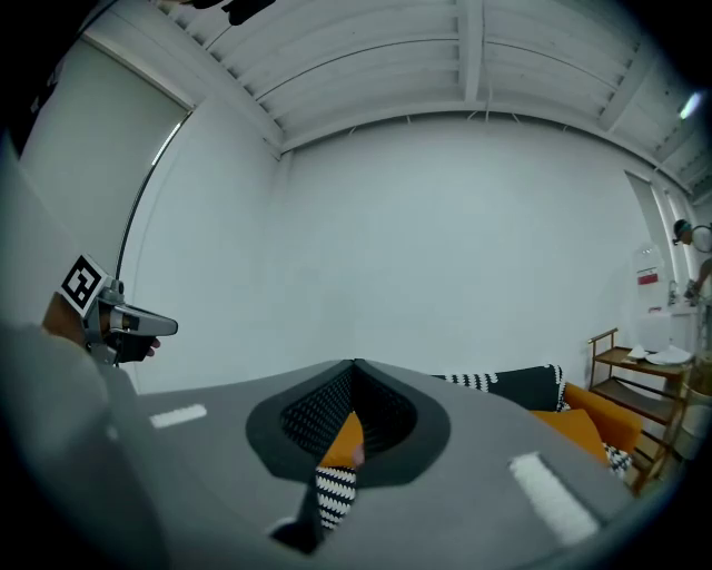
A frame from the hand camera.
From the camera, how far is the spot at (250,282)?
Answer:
1.29 meters
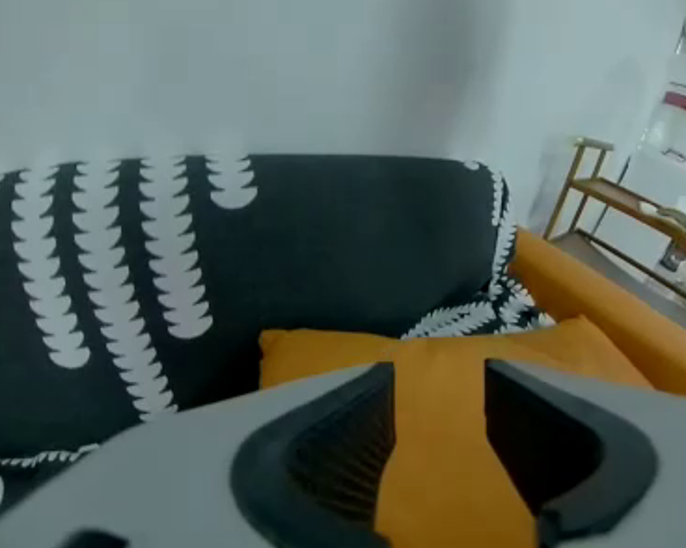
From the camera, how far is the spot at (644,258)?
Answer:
0.94 meters
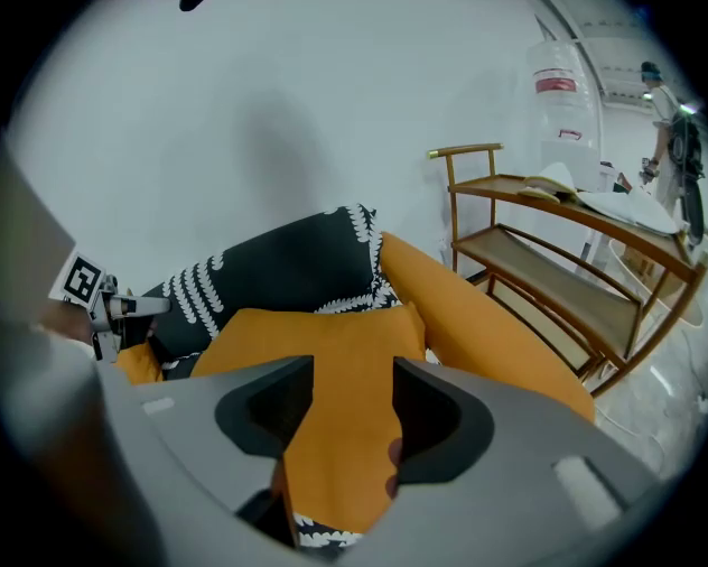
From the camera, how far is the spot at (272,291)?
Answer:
0.49 meters
